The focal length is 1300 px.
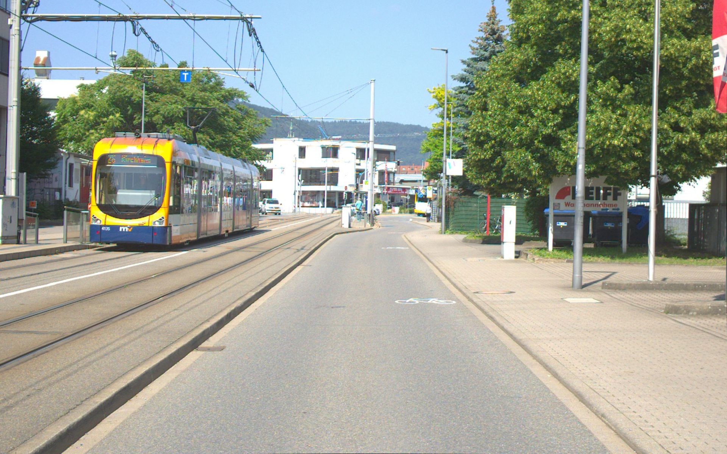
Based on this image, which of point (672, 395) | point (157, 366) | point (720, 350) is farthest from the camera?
point (720, 350)

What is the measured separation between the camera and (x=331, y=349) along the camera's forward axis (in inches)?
537

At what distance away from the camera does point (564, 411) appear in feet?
31.2

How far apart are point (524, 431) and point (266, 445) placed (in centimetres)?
178

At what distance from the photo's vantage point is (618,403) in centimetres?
962

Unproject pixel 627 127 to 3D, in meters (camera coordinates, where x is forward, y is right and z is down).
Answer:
(32.98, 6.76, -2.41)

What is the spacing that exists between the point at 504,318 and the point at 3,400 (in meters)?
9.64

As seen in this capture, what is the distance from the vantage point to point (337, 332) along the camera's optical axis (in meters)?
15.4

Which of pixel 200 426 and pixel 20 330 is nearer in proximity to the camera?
pixel 200 426

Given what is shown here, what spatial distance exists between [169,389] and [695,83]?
25.9 m

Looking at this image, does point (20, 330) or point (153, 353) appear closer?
point (153, 353)

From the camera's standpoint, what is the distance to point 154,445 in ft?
26.8

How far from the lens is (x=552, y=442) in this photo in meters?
8.25

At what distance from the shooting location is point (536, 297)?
2085 centimetres

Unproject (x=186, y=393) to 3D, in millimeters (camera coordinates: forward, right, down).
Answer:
(10420, -1400, 1368)

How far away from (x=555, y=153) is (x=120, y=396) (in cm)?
2750

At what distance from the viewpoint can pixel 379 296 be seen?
21498 mm

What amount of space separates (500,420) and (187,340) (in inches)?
201

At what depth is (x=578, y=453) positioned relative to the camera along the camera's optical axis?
25.9ft

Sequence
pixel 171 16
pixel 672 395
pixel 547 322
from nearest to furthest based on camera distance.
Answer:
1. pixel 672 395
2. pixel 547 322
3. pixel 171 16

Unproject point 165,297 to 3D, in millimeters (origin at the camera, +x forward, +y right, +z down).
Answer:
(18527, -2790, 1065)

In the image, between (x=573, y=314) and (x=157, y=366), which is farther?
(x=573, y=314)

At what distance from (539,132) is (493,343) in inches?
871
